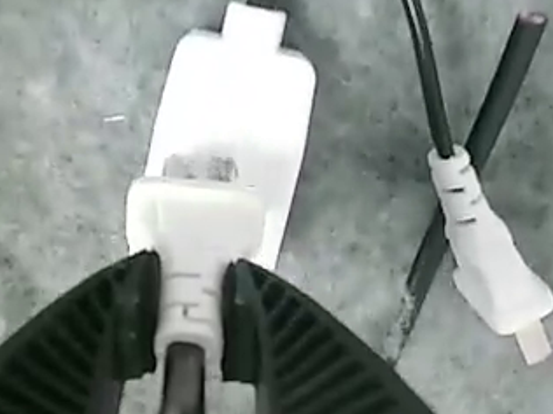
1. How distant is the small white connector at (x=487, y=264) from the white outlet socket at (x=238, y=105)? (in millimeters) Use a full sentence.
The distance from the white outlet socket at (x=238, y=105) to the small white connector at (x=487, y=264) is 61 millimetres.
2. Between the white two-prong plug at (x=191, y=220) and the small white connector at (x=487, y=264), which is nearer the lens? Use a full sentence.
Between the white two-prong plug at (x=191, y=220) and the small white connector at (x=487, y=264), the nearer to the camera turns out to be the white two-prong plug.
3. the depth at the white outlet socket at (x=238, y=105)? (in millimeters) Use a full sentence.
In this image, the depth of the white outlet socket at (x=238, y=105) is roughly 154 millimetres.
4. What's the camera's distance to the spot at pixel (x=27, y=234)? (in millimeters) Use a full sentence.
The spot at pixel (x=27, y=234) lies at roughly 175 millimetres from the camera.
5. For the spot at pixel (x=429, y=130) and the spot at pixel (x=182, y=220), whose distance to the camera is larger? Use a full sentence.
Given the spot at pixel (x=429, y=130) and the spot at pixel (x=182, y=220), the farther one from the lens is the spot at pixel (x=429, y=130).
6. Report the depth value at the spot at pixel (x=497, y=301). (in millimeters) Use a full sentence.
The distance from the camera to the spot at pixel (x=497, y=301) is 165 millimetres.
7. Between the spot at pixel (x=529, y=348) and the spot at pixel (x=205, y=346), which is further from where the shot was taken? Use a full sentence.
Of the spot at pixel (x=205, y=346) and the spot at pixel (x=529, y=348), the one with the larger depth is the spot at pixel (x=529, y=348).
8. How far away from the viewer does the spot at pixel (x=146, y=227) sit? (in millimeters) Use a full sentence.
Along the camera's viewing axis, the spot at pixel (x=146, y=227) is 139 millimetres out.
